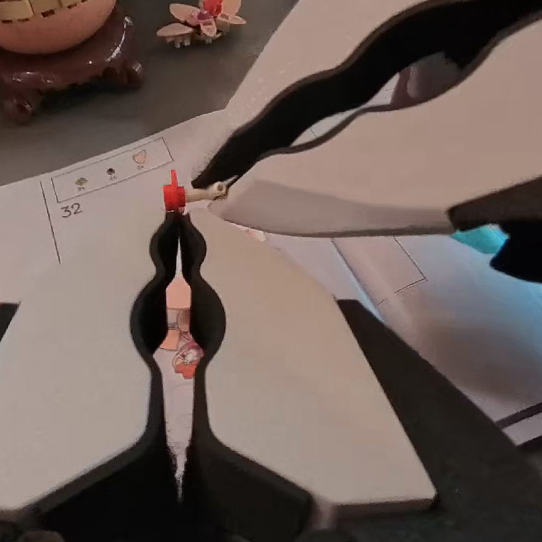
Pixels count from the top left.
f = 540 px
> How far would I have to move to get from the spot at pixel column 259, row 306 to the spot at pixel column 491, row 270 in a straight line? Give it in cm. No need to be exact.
13
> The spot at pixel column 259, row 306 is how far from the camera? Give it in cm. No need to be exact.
10
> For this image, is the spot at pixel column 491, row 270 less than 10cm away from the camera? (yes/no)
No
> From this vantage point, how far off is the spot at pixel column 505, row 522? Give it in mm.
68
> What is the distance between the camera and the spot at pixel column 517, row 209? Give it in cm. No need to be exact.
10
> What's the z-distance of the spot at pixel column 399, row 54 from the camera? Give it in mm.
118
